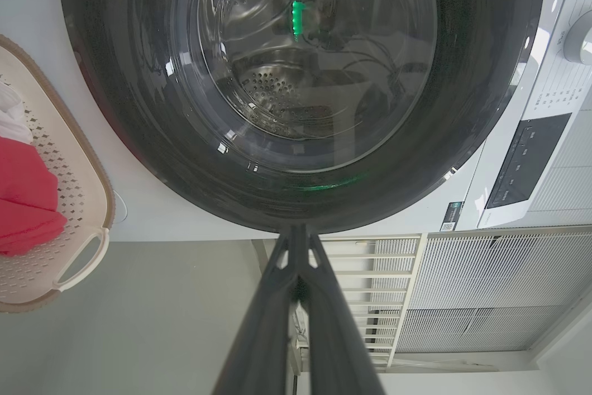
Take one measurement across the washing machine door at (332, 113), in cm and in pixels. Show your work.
Physical size: about 47.7 cm
Edge pixels: (103, 113), (501, 113)
Size in pixels = 501 - 103 = 398 px
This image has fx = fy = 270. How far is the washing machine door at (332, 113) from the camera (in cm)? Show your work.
Depth = focal length * physical size / size in pixels = 270 * 47.7 / 398 = 32.4 cm
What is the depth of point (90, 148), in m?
0.398
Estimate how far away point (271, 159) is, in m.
0.412
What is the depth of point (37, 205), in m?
0.334
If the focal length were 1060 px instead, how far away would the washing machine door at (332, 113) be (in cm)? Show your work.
Depth = focal length * physical size / size in pixels = 1060 * 47.7 / 398 = 127.0 cm
